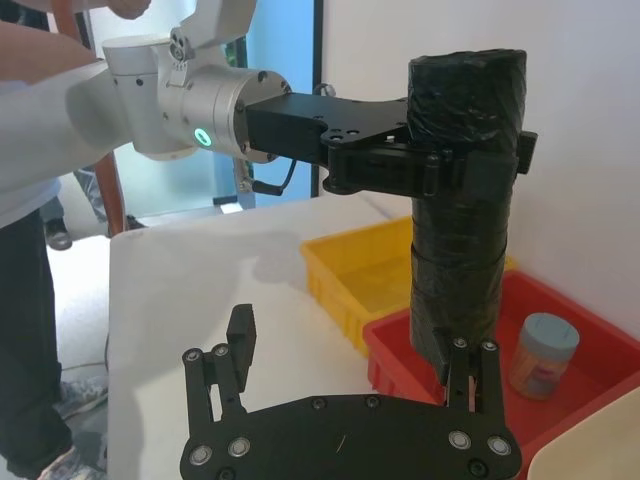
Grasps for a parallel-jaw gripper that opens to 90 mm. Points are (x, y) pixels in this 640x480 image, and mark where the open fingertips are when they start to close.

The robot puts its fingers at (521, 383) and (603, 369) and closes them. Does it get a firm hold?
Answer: No

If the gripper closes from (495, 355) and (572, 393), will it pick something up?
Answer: No

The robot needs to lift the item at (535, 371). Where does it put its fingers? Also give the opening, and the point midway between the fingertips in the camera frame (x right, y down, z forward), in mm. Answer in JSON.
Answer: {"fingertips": [[506, 335], [580, 369]], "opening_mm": 71, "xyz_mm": [222, 113, 394]}

